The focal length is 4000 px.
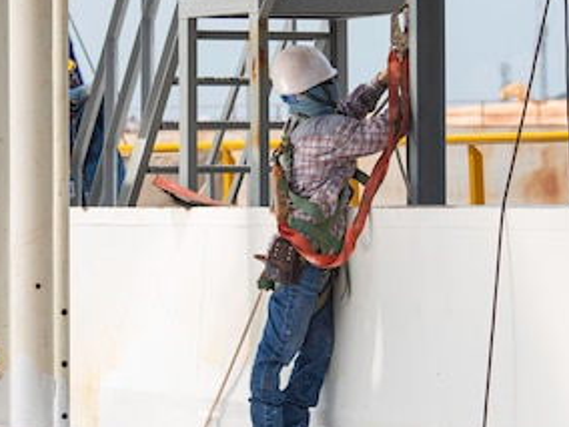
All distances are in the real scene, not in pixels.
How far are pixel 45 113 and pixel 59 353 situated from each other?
3.32 ft

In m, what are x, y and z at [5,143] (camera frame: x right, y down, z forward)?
(-1.17, -0.29, 16.74)

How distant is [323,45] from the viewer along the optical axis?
83.7ft

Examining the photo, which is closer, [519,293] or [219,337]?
[519,293]

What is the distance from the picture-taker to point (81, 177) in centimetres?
2720

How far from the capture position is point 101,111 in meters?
27.8

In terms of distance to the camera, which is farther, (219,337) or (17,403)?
(219,337)

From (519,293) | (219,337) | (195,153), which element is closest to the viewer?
(519,293)

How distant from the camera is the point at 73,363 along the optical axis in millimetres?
22741

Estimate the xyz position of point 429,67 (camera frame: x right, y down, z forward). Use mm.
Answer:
(675, -679, 18583)

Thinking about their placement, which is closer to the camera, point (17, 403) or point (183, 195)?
point (17, 403)

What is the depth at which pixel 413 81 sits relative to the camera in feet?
60.7

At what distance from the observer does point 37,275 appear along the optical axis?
16287 mm

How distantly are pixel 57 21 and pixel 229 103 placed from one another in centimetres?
910

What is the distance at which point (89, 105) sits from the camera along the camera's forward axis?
27124 mm

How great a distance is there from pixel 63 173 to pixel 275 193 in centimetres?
186

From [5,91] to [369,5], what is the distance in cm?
751

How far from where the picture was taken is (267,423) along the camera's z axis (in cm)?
1842

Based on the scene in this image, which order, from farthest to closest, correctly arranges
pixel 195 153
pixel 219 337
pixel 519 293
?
pixel 195 153
pixel 219 337
pixel 519 293

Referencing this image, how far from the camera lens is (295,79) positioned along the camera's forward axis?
18.0m

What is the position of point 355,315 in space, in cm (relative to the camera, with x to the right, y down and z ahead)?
(33, 47, 1853)

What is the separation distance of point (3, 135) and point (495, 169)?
79.7ft

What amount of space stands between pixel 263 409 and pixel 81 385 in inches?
179
